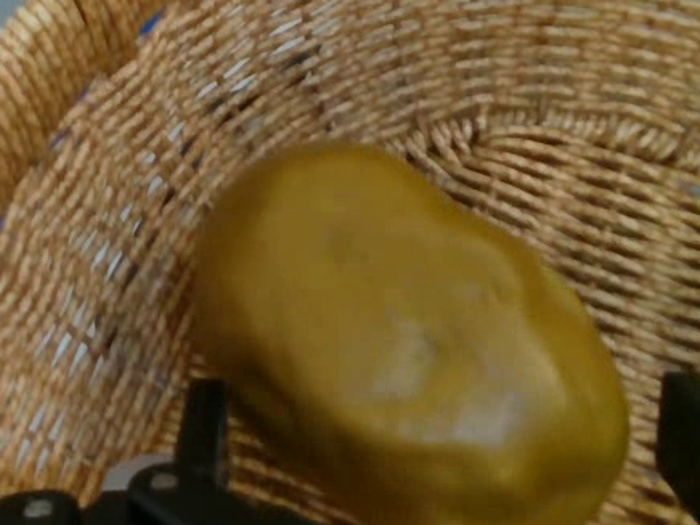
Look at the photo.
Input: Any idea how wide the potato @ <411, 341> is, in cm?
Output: 6.0
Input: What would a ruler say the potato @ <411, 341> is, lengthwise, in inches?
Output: 3.6
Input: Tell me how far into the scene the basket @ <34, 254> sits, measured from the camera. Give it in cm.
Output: 19.5
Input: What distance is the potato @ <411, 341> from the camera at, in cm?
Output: 17.2
